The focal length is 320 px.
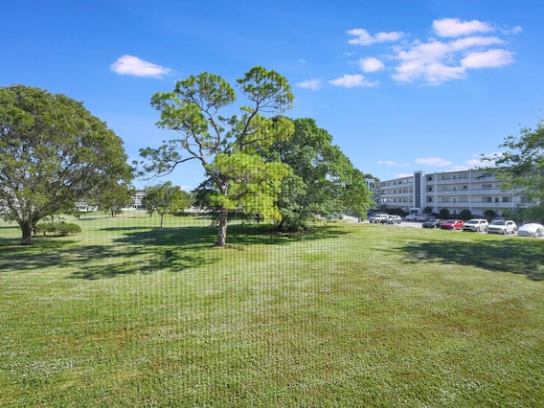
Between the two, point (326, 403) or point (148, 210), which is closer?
point (326, 403)

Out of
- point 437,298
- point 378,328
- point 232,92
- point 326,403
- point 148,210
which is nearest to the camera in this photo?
point 326,403

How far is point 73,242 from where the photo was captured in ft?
49.5

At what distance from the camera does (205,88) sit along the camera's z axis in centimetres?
1181

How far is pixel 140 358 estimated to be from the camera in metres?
3.68

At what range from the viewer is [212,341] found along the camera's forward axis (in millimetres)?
4126

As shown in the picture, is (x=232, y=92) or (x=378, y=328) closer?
(x=378, y=328)

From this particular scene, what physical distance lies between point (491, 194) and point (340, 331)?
1700 inches

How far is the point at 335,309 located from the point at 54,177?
12.6 metres

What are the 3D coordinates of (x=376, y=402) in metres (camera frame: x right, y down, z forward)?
(0.97, 1.83, 2.93)

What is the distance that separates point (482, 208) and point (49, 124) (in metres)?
44.3

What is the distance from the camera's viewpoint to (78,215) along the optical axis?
15310mm

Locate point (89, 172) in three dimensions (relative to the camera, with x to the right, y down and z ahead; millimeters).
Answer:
(-7905, -1350, 13879)

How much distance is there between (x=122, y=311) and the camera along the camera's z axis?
5231 mm

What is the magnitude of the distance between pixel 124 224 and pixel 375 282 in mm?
27578

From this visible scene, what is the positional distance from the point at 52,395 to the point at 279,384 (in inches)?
84.4

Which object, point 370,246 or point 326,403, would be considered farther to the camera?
point 370,246

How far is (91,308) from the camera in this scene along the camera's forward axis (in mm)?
5359

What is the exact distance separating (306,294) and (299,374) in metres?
2.83

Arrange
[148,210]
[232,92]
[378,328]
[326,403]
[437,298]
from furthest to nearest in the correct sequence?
[148,210] > [232,92] > [437,298] > [378,328] > [326,403]

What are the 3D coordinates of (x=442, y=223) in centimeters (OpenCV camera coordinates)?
(1409, 163, 2632)

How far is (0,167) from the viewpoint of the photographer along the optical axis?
36.7ft

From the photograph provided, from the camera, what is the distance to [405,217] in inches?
1699
